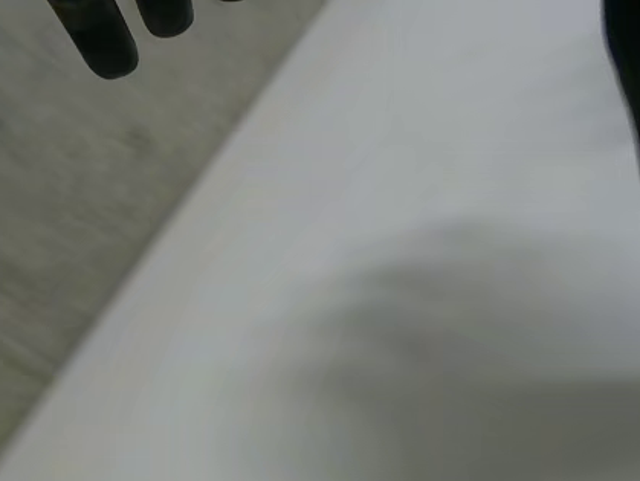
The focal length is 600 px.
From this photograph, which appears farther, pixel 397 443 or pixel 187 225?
pixel 187 225

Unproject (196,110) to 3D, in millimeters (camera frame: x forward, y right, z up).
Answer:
(631, -129, 137)

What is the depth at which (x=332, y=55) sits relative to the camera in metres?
0.58

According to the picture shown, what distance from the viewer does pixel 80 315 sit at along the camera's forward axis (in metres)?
0.52

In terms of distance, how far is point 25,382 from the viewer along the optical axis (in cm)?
48.9

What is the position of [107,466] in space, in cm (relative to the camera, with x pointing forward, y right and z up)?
(33.2, -11.3, -12.1)

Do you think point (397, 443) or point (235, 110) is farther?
point (235, 110)

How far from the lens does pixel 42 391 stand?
19.53 inches

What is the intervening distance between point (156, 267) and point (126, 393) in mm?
154

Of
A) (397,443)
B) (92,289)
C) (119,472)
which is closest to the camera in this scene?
(397,443)

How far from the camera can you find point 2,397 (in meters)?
0.48

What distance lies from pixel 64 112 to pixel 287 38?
0.973ft

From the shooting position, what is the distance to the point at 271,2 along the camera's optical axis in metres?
0.72

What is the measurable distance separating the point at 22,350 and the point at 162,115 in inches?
10.03

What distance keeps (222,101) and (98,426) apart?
384 millimetres

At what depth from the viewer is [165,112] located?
60.8 centimetres

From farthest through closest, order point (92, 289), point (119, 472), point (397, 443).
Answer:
1. point (92, 289)
2. point (119, 472)
3. point (397, 443)

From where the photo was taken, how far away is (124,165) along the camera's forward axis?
0.57 metres

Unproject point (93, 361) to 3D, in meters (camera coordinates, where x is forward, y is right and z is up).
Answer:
(0.468, -0.171, -0.091)

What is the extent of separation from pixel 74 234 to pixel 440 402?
1.398ft

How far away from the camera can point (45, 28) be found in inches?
21.32

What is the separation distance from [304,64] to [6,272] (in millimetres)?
349
